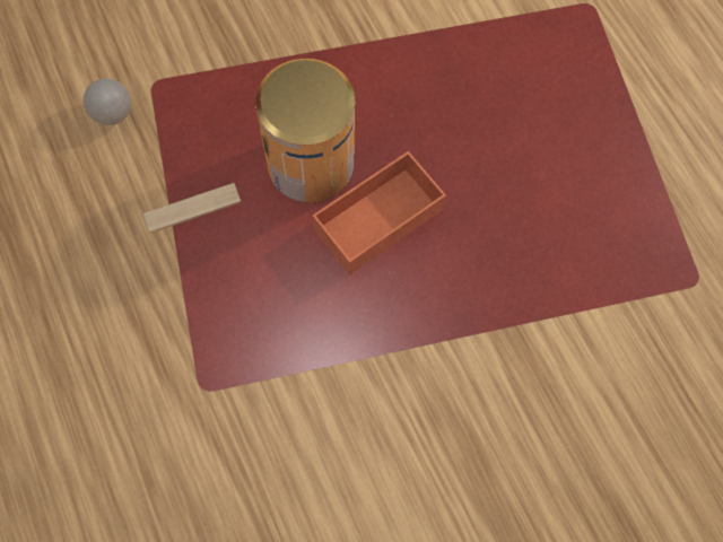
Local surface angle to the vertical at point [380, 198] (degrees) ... 90 degrees
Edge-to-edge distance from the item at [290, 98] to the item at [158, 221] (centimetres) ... 3 cm
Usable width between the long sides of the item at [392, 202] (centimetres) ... 5 cm
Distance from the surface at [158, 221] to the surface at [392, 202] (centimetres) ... 20 cm
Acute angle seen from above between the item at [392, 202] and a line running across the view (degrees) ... 37 degrees
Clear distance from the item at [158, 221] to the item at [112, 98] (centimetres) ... 9 cm
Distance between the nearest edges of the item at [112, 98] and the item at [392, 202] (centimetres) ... 19 cm
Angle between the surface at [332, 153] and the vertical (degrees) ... 0 degrees
